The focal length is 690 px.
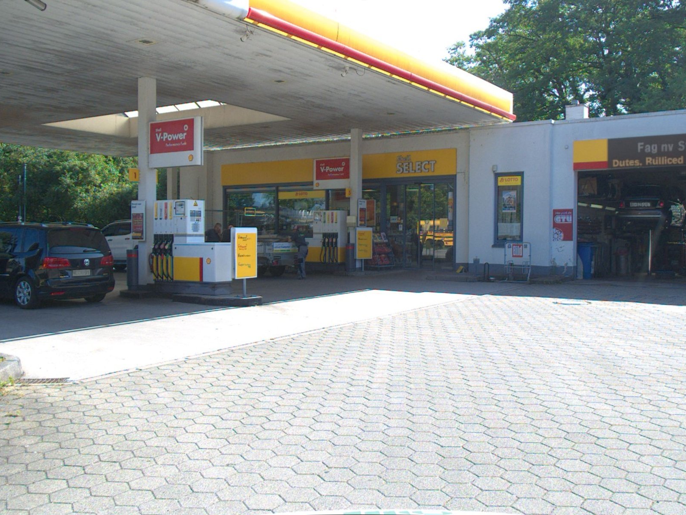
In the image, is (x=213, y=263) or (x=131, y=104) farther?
(x=131, y=104)

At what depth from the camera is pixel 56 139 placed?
25956mm

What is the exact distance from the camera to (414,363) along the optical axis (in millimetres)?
8289

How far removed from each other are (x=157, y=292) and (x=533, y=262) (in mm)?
11125

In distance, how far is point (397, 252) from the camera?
2428cm

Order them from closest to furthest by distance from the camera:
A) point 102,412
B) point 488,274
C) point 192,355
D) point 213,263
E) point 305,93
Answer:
point 102,412 → point 192,355 → point 213,263 → point 305,93 → point 488,274

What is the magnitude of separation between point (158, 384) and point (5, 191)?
114 feet

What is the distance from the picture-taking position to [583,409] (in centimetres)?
621

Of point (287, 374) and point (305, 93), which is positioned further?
point (305, 93)

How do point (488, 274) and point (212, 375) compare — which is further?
point (488, 274)

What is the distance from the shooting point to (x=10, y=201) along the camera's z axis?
3596 centimetres

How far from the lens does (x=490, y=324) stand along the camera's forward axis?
11.3 m

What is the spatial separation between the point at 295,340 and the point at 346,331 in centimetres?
106

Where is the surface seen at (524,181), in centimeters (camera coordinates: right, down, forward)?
(550, -220, 2088)

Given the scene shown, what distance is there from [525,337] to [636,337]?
1592 millimetres

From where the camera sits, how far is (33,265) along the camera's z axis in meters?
13.0

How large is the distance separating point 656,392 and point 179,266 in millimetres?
10839

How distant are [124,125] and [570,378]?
21801 millimetres

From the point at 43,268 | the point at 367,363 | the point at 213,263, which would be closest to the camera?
the point at 367,363

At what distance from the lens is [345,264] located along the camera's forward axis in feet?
76.7

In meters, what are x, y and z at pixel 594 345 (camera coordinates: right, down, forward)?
(3.42, 1.14, 9.34)

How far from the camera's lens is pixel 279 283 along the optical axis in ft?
64.6

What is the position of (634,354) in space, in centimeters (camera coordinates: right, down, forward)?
(371, 118, 874)
